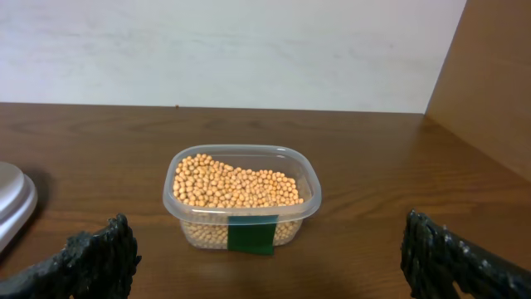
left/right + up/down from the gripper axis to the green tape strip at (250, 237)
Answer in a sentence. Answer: Aligning the claw with the green tape strip at (250, 237) in the tool frame takes 14 millimetres to the left and 120 millimetres down.
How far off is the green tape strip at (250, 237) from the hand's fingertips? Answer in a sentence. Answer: Right now, the green tape strip at (250, 237) is 181 millimetres from the gripper tips.
